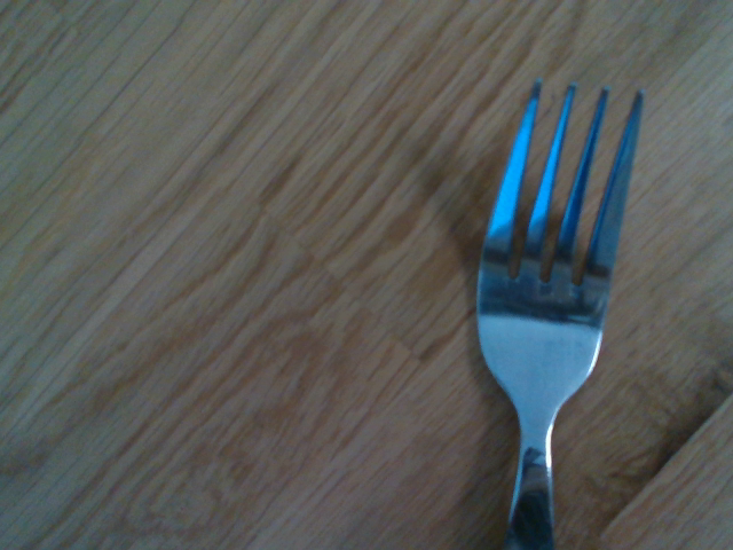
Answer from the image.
(1) Could you work out the distance between the surface at x=708, y=22 and the surface at x=530, y=457?
Solution: 103 mm
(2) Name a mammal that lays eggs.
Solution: The platypus is a mammal that lays eggs.
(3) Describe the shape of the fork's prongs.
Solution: They are long and narrow, tapering towards the tips.
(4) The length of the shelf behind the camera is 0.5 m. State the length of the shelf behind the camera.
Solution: The shelf behind the camera is 0.5 m long.
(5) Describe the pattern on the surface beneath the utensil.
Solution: It has streaky brown wood grain running diagonally.
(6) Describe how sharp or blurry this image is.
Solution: Slightly blurry and grainy.
(7) Let me check the distance from the tines at x=581, y=185 to the surface at x=289, y=257.
Solution: 65 mm
